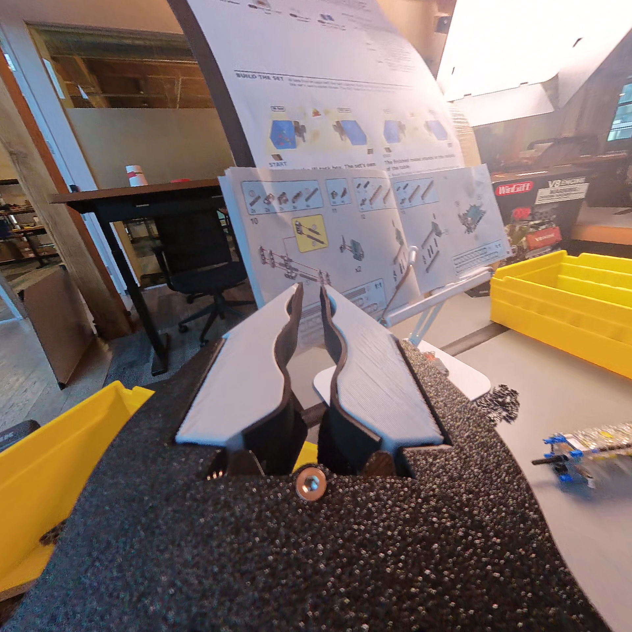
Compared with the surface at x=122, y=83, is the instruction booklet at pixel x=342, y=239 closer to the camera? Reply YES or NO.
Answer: YES.
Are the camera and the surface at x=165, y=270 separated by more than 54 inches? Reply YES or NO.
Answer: YES.
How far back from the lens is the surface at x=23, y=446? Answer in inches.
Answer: 9.7 inches.
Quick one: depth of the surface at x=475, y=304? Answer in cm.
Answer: 60.7 centimetres.
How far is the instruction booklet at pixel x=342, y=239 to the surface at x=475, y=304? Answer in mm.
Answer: 522 millimetres.
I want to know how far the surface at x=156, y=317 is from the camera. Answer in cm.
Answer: 248.2 centimetres.
